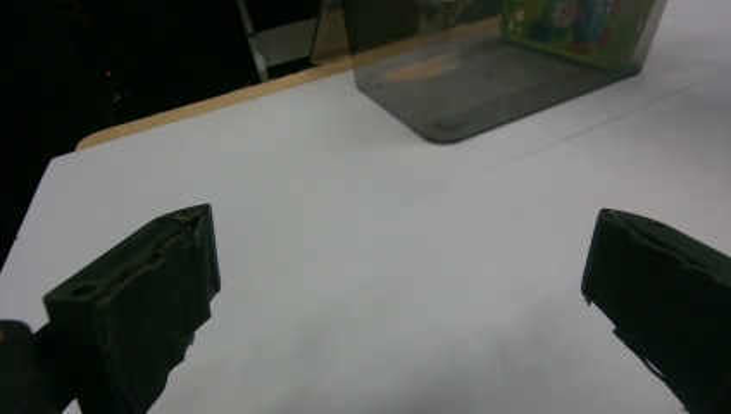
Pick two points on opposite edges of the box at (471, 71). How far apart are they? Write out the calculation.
Real size ≈ 25.3 cm
Endpoints: (354, 71), (638, 71)
Apparent size = 638 - 354 = 284 px
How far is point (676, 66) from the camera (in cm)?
33.3
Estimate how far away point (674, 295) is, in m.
0.068
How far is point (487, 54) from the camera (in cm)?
24.9
